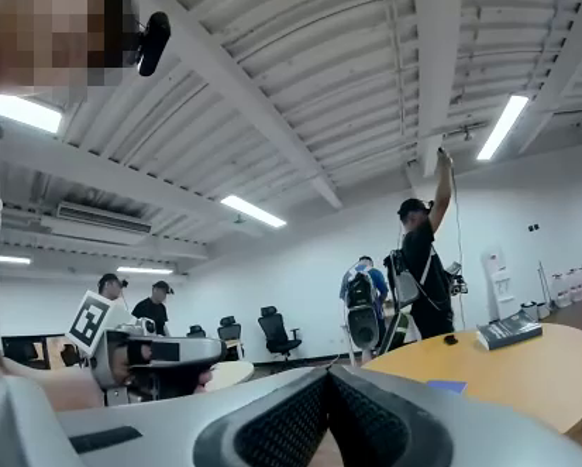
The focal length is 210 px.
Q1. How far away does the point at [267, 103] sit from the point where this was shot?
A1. The estimated depth of the point at [267, 103] from the camera is 1.90 metres.

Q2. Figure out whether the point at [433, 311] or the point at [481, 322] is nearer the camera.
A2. From the camera's viewpoint, the closer of the point at [481, 322] and the point at [433, 311] is the point at [433, 311].

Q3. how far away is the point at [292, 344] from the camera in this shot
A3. Along the camera's viewing axis, the point at [292, 344] is 3.43 metres out.

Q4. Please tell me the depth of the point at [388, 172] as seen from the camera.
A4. The camera's distance to the point at [388, 172] comes out to 3.56 metres.

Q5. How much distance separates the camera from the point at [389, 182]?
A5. In this image, the depth of the point at [389, 182] is roughly 3.51 metres.

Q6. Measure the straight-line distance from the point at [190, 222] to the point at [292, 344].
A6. Taking depth into account, the point at [190, 222] and the point at [292, 344] are 2.96 metres apart.

